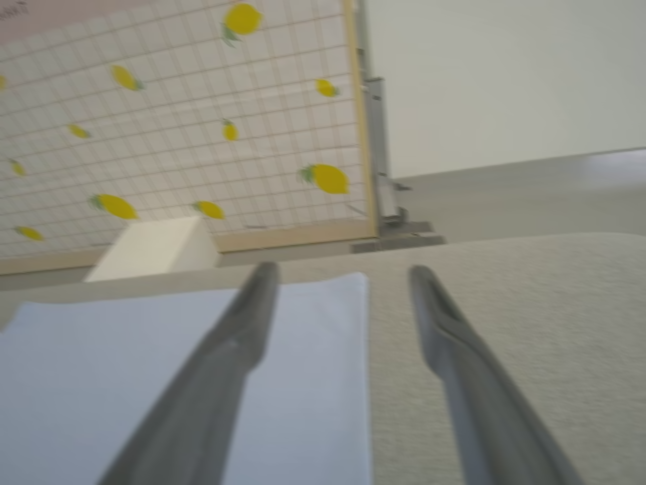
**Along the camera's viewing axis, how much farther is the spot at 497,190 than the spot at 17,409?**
Approx. 74.7cm

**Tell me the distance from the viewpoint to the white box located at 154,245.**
Approx. 86.0cm

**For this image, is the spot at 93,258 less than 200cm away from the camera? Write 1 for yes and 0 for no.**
1

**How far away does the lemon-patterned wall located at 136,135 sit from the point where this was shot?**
Approx. 78.3cm

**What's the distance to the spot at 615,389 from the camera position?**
Approx. 21.4cm

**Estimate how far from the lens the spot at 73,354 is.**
Approx. 32.0cm

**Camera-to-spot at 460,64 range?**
Approx. 79.6cm

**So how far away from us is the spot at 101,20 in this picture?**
Approx. 63.1cm

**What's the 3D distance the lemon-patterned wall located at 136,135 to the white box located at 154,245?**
Approx. 26.9cm

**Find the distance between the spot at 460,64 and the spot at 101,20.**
Approx. 78.4cm

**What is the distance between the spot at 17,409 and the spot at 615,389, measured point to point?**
Approx. 46.7cm

